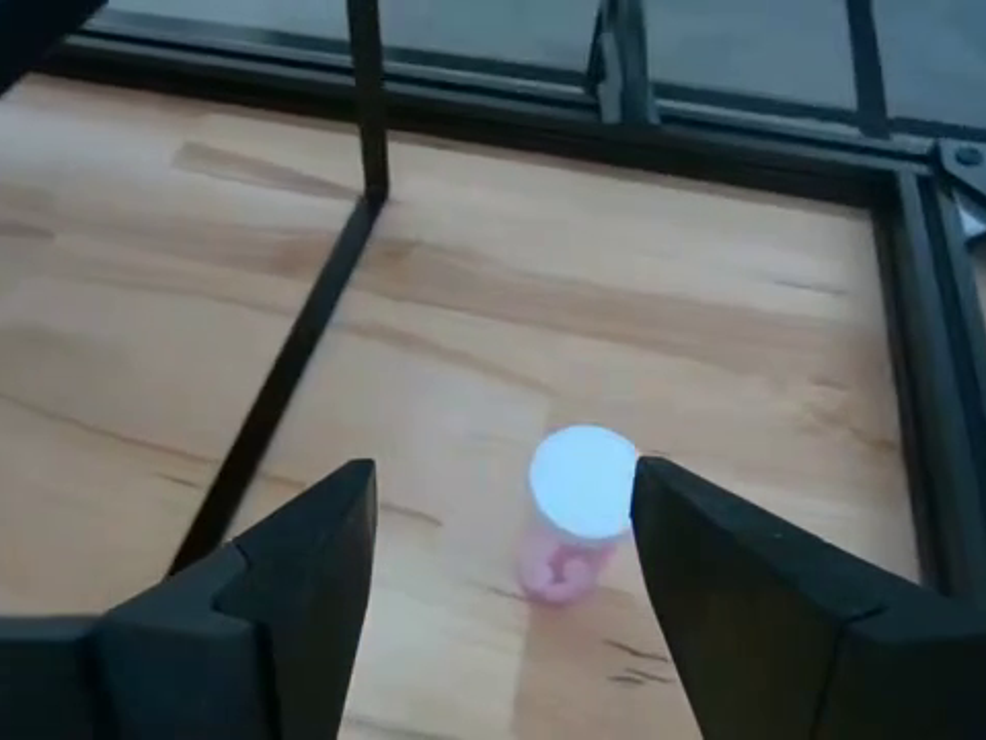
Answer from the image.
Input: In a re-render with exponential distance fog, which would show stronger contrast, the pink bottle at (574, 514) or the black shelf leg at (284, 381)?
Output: The pink bottle.
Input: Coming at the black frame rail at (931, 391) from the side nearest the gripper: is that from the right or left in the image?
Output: Left.
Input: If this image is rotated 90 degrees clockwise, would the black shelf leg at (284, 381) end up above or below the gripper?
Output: Above.
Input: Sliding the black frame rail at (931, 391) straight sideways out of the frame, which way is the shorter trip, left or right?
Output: Right.
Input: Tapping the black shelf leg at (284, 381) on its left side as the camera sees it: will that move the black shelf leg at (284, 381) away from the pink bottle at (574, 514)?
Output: No.
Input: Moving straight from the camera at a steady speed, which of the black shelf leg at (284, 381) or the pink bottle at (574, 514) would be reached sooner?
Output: The pink bottle.
